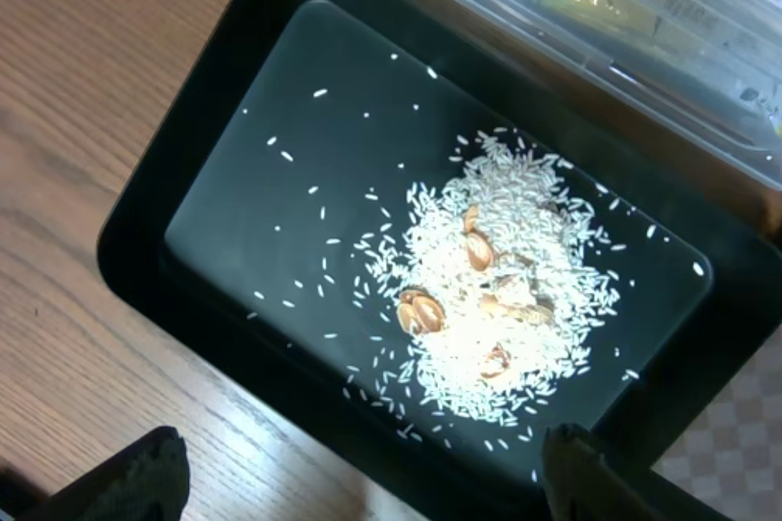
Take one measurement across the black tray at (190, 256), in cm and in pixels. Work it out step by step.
True span ≈ 27.2 cm
Opposite edges: (178, 94), (677, 434)
Apparent span = √((677 − 178)² + (434 − 94)²) = 604 px
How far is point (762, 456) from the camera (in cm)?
25.2
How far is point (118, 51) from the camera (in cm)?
27.6
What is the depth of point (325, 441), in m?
0.24
